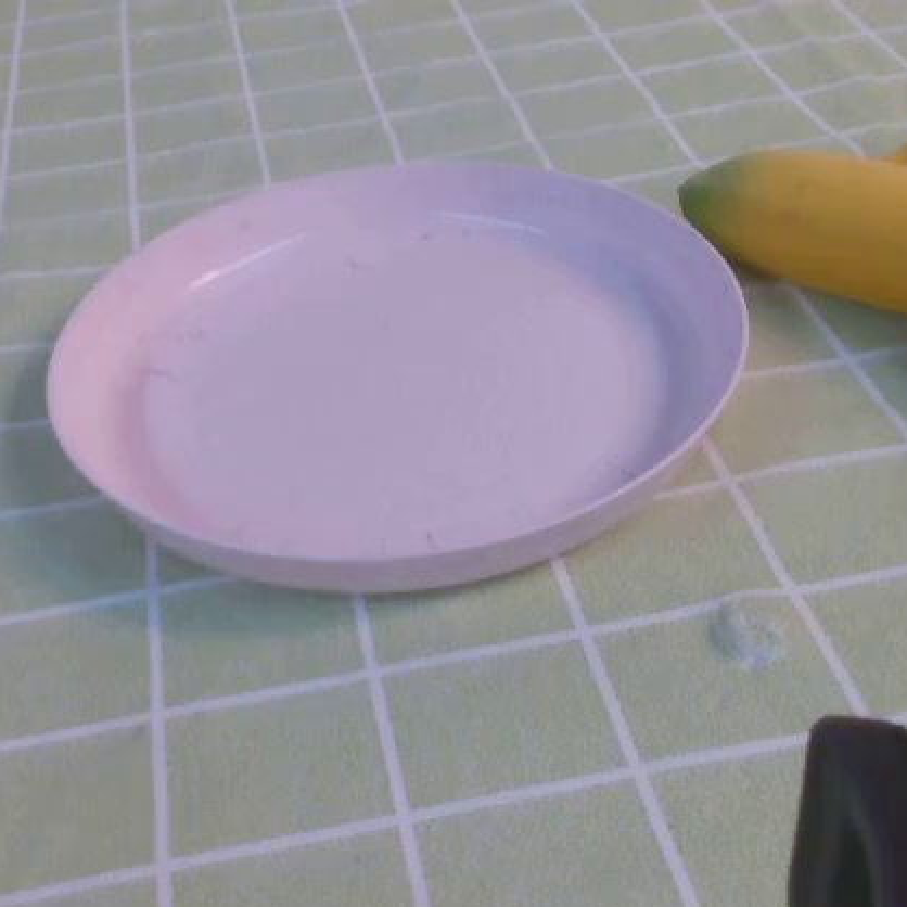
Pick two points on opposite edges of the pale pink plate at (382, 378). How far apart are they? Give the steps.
Physical size ~ 18.4 cm
Edges: (48, 396), (743, 360)
Apparent size = sqrt((743 - 48)**2 + (396 - 360)**2) = 696 px
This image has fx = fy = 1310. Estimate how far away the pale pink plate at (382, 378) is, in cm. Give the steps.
Distance from the camera = focal length * physical size / apparent size = 1310 * 18.4 / 696 = 34.6 cm
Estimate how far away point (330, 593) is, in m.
0.313
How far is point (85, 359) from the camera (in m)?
0.376
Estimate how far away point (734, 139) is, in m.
0.462
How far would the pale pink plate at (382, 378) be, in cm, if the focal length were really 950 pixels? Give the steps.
Distance from the camera = focal length * physical size / apparent size = 950 * 18.4 / 696 = 25.1 cm
